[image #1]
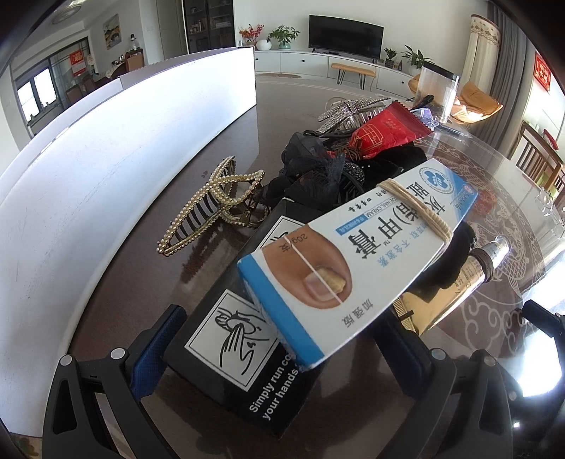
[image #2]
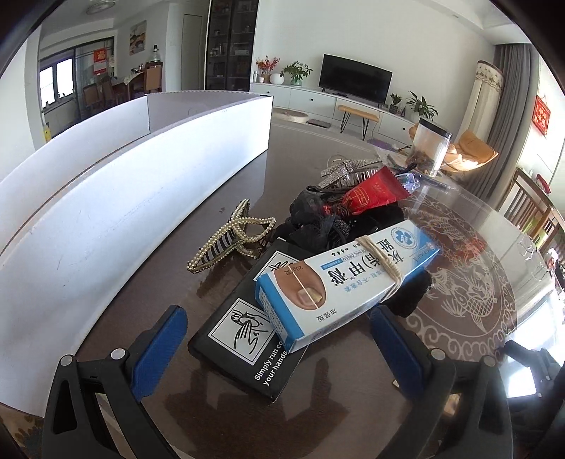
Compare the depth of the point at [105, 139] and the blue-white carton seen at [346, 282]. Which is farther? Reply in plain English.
The point at [105, 139] sits farther back.
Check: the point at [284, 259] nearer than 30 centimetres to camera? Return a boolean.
true
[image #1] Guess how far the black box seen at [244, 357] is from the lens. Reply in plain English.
I'd estimate 7.0 centimetres.
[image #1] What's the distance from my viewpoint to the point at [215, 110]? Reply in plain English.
Looks like 19.7 centimetres.
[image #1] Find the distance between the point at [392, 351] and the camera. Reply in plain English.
Approximately 7.7 centimetres.
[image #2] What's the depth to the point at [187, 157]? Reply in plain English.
I'd say 17.4 centimetres.
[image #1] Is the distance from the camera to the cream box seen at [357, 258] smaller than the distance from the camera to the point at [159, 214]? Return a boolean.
true
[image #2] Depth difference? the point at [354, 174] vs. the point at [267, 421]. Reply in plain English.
About 13.1 centimetres.
